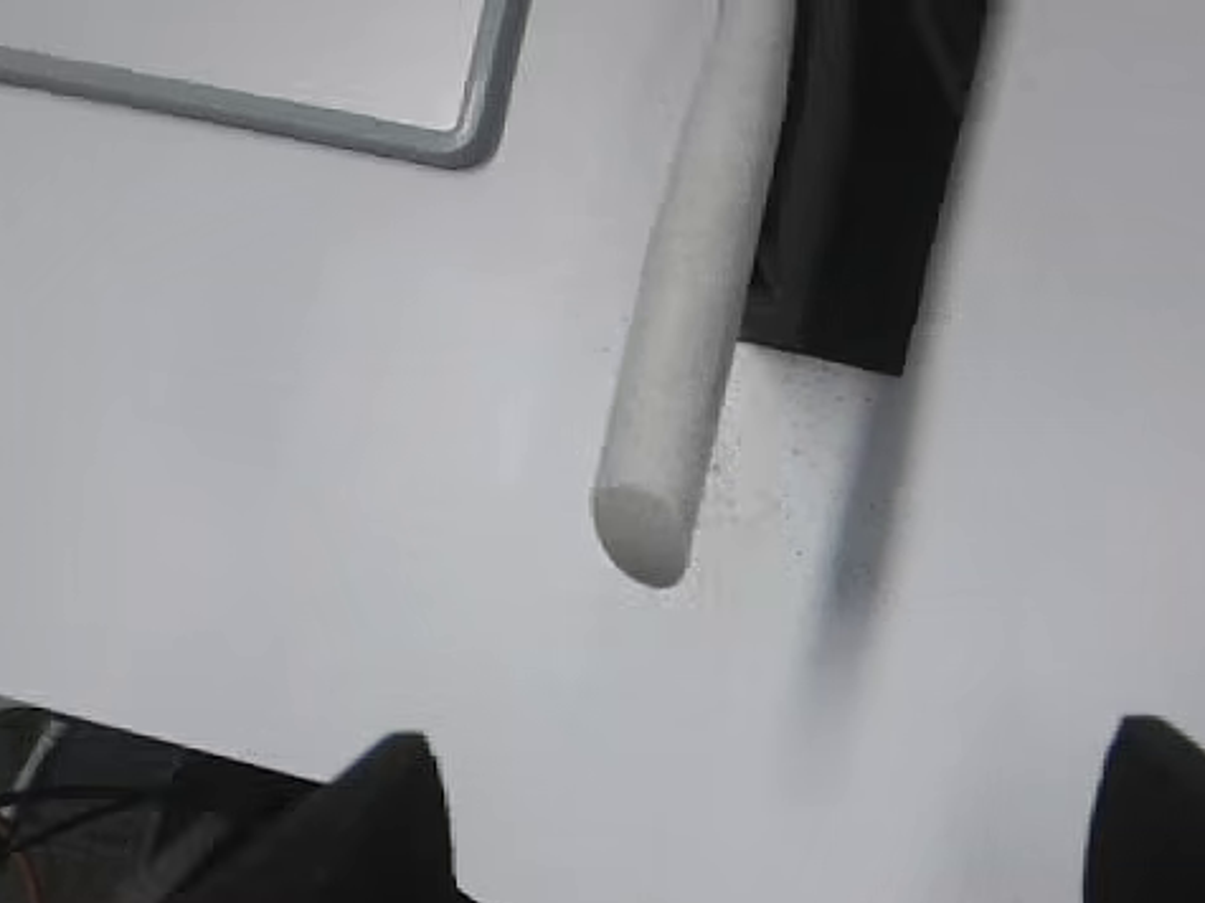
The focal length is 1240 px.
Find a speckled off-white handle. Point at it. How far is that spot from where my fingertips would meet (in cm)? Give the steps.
Where the fingertips would meet: at (774, 822), depth ≈ 12.1 cm
Speckled off-white handle: at (698, 254), depth ≈ 22.8 cm
Forward = object depth - fingertip depth = 22.8 - 12.1 = 10.7 cm
Right of the fingertips ≈ -1.5 cm
Down from the fingertips ≈ -8.1 cm
Distance = sqrt(forward^2 + right^2 + down^2) = sqrt(10.7^2 + (-1.5)^2 + (-8.1)^2) = 13.5 cm
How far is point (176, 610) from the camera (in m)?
0.385
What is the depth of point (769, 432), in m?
0.371
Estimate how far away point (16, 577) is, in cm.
38.9
